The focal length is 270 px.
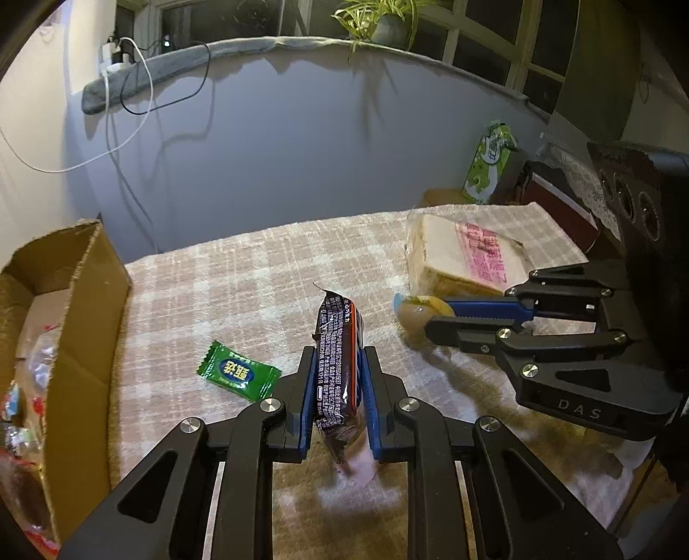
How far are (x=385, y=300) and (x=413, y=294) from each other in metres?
0.02

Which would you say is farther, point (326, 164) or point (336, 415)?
point (326, 164)

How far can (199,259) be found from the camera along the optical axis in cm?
20.1

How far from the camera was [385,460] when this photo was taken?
0.221ft

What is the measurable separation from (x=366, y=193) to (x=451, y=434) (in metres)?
0.75

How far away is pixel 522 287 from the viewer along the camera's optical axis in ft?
0.44

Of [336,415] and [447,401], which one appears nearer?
[336,415]

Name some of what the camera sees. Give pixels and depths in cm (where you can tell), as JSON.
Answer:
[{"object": "dark-wrapped chocolate bar", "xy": [338, 344], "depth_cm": 10.9}, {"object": "potted plant", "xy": [387, 21]}, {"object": "open cardboard box", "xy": [86, 275]}, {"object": "green candy", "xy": [238, 372], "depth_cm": 14.0}, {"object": "plaid-covered table", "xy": [241, 267], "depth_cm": 20.0}]

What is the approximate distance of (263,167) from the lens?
572mm

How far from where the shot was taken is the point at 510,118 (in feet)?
2.19

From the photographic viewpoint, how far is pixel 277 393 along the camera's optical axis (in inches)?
3.54

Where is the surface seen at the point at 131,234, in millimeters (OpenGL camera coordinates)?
(-550, 135, -532)

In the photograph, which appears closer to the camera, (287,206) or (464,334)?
(464,334)

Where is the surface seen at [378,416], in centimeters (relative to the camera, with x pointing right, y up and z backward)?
(1.2, -4.1, -7.6)

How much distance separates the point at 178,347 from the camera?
0.15m

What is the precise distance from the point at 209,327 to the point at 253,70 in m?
0.53

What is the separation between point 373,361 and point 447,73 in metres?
0.78

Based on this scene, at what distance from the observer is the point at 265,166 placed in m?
0.57
